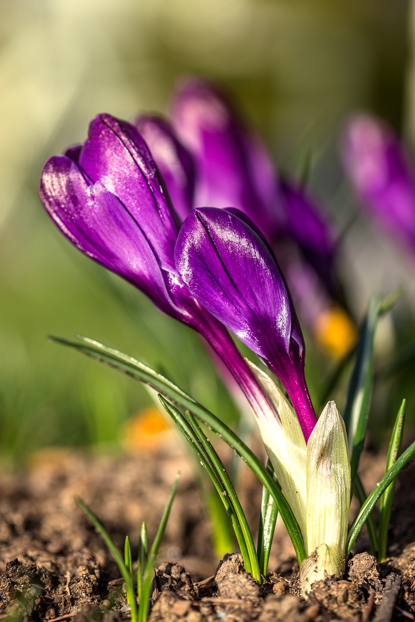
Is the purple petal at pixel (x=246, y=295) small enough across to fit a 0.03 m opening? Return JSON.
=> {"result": true}
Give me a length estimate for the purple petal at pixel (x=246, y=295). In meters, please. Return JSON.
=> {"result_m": 0.04}
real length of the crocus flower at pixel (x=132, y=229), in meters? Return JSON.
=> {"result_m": 0.06}
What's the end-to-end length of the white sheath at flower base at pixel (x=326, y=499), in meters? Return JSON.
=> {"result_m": 0.04}
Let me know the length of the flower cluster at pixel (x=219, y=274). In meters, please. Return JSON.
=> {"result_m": 0.09}
